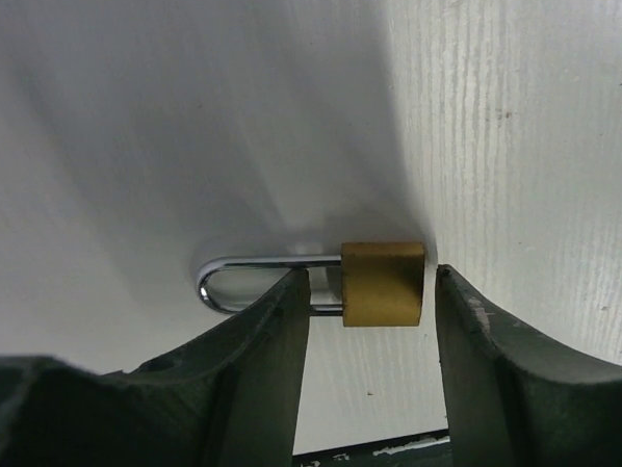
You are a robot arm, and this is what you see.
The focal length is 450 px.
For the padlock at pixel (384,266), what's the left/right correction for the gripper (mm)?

4 mm to the right.

